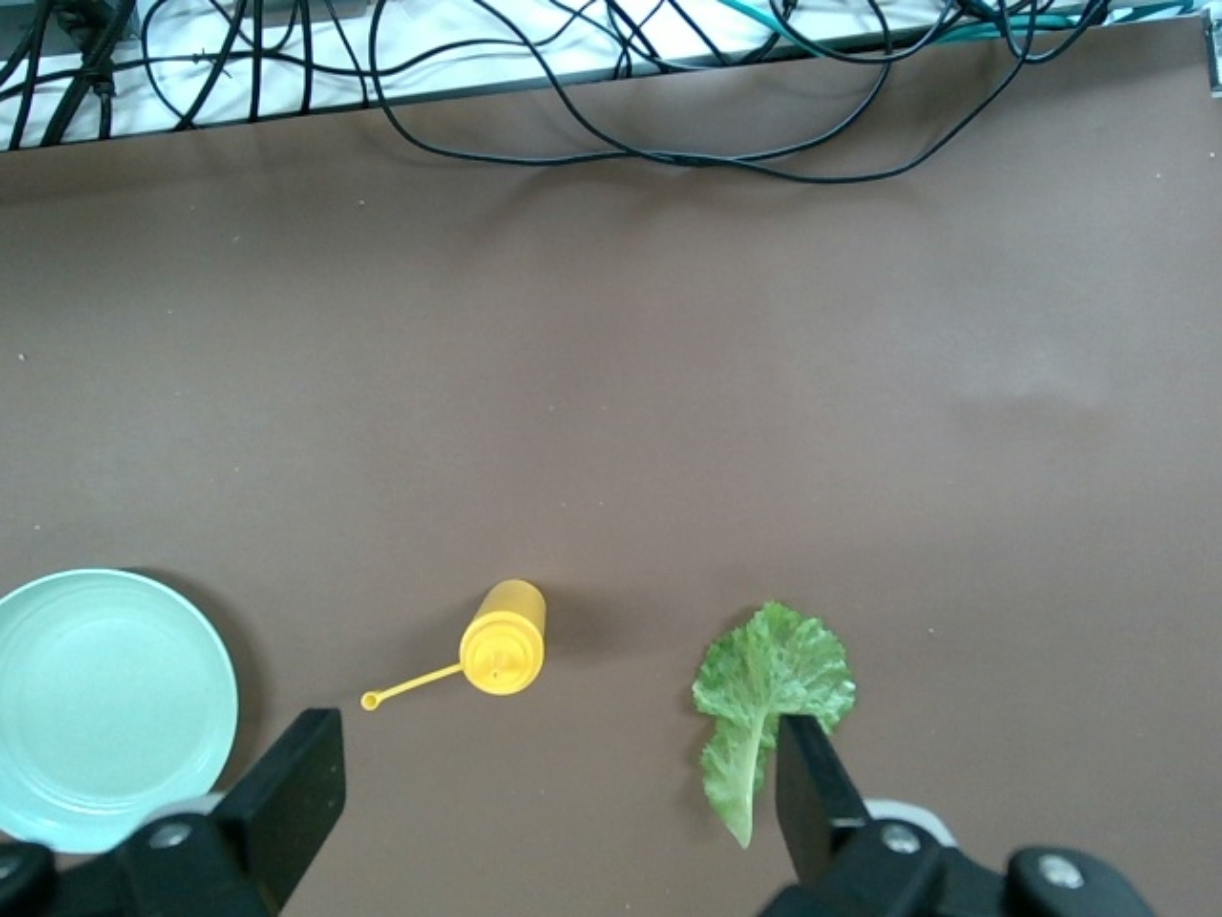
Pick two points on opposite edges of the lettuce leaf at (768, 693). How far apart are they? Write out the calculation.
Real span ≈ 14.5 cm
Opposite edges: (705, 777), (822, 623)
Apparent span = √((822 − 705)² + (777 − 623)²) = 193 px
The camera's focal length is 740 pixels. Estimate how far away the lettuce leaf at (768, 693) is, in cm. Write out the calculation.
Depth = focal length × real span ÷ apparent span = 740 × 14.5 ÷ 193 = 55.6 cm
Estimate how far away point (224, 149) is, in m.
0.554
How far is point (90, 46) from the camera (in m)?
0.529
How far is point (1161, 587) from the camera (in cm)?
59.4
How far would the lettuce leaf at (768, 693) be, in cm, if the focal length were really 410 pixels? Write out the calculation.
Depth = focal length × real span ÷ apparent span = 410 × 14.5 ÷ 193 = 30.8 cm
